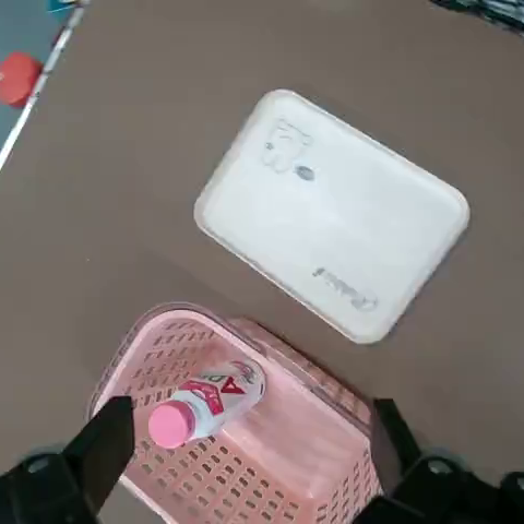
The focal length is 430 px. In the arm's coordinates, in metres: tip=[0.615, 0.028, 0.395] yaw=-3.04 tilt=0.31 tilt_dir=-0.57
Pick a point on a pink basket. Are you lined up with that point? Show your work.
Pink basket: pixel (285, 480)
Going straight down, the gripper lands at: (351, 326)
Offset right in the image ≈ -0.085 m
Offset up in the image ≈ -0.199 m
Image right, in the arm's axes = (cos(yaw), sin(yaw)) = (cos(-3.04), sin(-3.04)) = (-0.995, -0.101)
Image up, in the arm's axes = (-sin(yaw), cos(yaw)) = (0.101, -0.995)
Move = offset right · image right + offset up · image up = -0.085 · (-0.995, -0.101) + (-0.199) · (0.101, -0.995) = (0.064, 0.207) m
New position = tip + move = (0.615, 0.028) + (0.064, 0.207) = (0.679, 0.235) m
Length of the move = √(0.064² + 0.207²) = 0.217 m
Lined up (within 0.02 m)? 0.217 ≥ 0.02, so no
